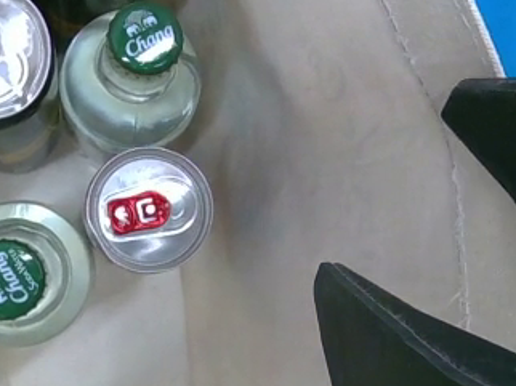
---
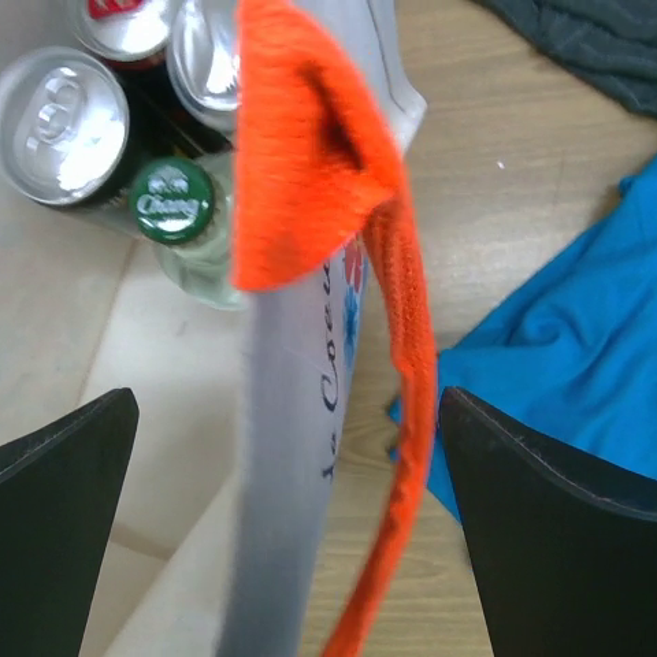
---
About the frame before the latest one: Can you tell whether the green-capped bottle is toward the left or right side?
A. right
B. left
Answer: B. left
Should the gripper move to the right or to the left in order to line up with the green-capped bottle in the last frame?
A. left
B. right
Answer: A. left
